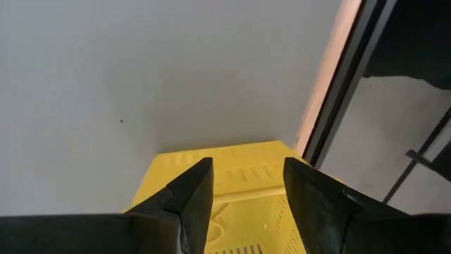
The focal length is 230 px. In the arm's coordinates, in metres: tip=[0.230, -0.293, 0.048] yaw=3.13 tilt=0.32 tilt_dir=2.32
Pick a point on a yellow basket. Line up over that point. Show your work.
Yellow basket: pixel (239, 176)
Where the gripper would land: (226, 117)
Offset right in the picture ≈ -0.001 m
Offset up in the picture ≈ -0.015 m
Picture right, in the arm's axes = (cos(yaw), sin(yaw)) = (cos(3.13), sin(3.13)) = (-1.000, 0.012)
Picture up, in the arm's axes = (-sin(yaw), cos(yaw)) = (-0.012, -1.000)
Move = offset right * picture right + offset up * picture up = -0.001 * (-1.000, 0.012) + (-0.015) * (-0.012, -1.000) = (0.001, 0.015) m
Goal = tip + move = (0.230, -0.293) + (0.001, 0.015) = (0.231, -0.278) m
Length of the move = sqrt(0.001^2 + 0.015^2) = 0.015 m
Lined up before moving (within 0.02 m)? 0.015 < 0.02, so yes
